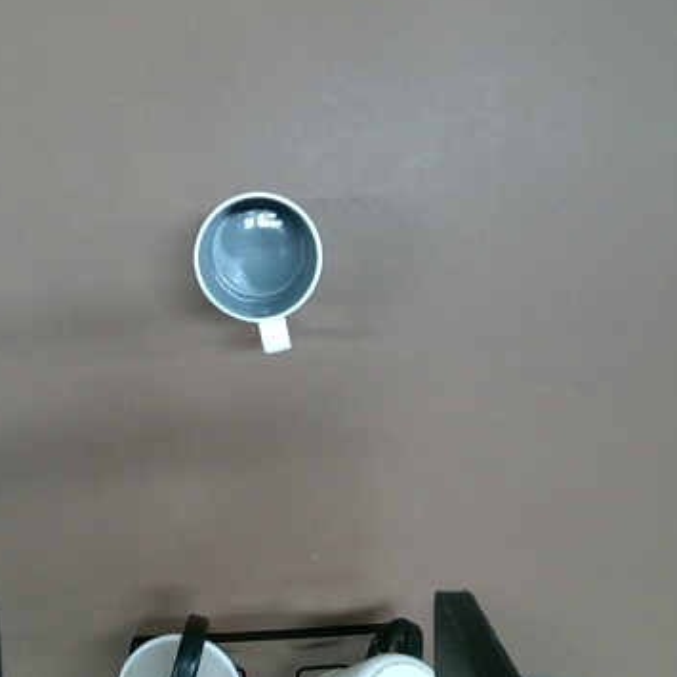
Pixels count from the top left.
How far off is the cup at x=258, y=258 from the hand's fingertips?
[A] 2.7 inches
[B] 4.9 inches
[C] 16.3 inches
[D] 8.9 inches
C

